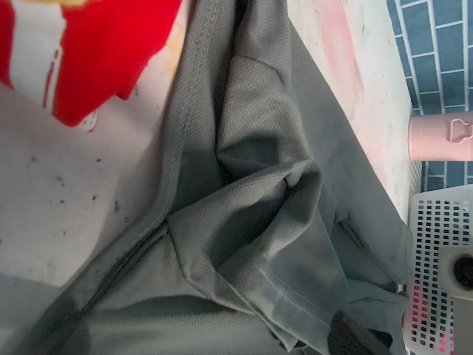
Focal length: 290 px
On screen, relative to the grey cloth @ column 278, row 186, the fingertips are lower.
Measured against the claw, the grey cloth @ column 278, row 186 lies right.
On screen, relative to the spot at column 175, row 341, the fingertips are higher.
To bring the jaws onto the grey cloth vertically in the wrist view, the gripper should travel 17 mm up.
